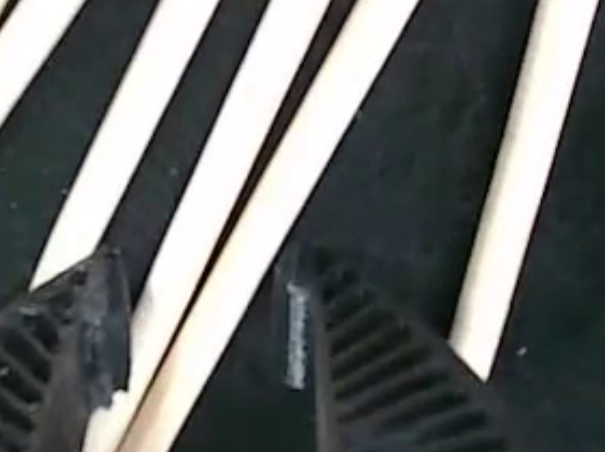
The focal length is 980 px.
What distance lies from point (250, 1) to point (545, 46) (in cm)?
3.4

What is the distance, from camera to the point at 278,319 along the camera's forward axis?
0.13 m

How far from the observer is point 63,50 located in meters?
0.11

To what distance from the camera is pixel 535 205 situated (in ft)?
0.41

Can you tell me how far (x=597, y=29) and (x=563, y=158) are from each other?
1.6cm

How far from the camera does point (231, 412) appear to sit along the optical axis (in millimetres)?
133

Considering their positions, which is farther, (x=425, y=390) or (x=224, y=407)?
(x=224, y=407)

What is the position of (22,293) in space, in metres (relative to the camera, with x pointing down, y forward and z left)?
(0.009, 0.120, 0.035)

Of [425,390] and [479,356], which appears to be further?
[479,356]

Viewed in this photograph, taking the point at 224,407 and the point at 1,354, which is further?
the point at 224,407

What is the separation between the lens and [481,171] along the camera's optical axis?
0.400 ft

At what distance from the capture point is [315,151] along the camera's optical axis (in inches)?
4.64

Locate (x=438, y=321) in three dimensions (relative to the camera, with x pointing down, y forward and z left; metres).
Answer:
(0.012, 0.132, -0.018)

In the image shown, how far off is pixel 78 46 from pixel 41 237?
2.5cm

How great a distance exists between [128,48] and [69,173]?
0.02m

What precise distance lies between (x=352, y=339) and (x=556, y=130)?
36mm

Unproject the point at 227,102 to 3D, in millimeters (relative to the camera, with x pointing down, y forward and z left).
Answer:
(-15, 115, 9)

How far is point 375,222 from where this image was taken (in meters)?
0.12

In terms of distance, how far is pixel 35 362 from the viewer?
0.347ft

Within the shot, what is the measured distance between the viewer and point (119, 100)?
0.369ft
